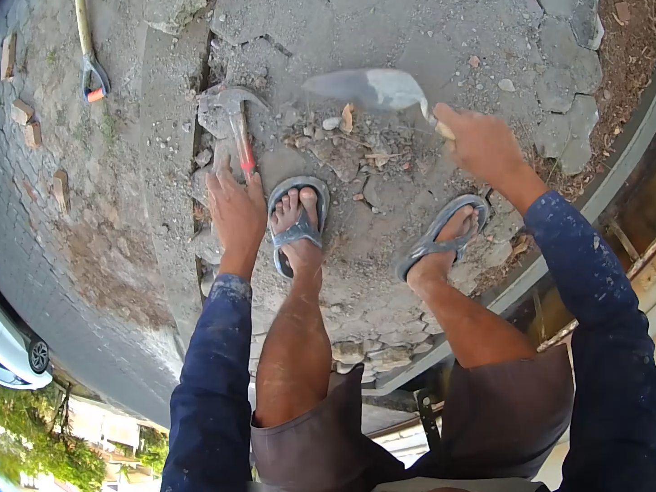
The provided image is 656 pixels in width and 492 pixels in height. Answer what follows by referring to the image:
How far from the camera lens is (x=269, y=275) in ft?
2.32

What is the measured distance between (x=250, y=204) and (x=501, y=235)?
0.57 m

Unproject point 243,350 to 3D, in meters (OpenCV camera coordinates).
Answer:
(-0.109, 0.131, 0.325)

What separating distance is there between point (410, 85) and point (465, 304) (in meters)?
0.36

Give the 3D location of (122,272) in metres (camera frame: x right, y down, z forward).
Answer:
(-1.139, 0.140, 1.219)

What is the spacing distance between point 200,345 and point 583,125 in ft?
2.53

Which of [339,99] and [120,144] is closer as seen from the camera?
[339,99]

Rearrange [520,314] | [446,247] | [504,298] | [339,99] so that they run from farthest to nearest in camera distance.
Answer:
[520,314]
[504,298]
[446,247]
[339,99]

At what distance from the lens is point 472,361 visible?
332 mm

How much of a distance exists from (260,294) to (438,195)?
550mm

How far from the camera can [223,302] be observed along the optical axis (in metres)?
0.33

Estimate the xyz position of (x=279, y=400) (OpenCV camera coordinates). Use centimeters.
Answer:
(-5.4, 16.2, 25.8)

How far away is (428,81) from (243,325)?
0.45 metres

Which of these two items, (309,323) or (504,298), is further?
(504,298)

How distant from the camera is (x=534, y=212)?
0.815ft

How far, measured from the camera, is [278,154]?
0.48 metres

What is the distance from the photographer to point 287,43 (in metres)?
0.34

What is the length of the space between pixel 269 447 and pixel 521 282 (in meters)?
0.89

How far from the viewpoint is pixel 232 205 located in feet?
1.20

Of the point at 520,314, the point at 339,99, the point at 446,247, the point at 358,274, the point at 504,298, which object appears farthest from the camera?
the point at 520,314

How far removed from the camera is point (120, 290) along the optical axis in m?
1.34

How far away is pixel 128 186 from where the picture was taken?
845mm
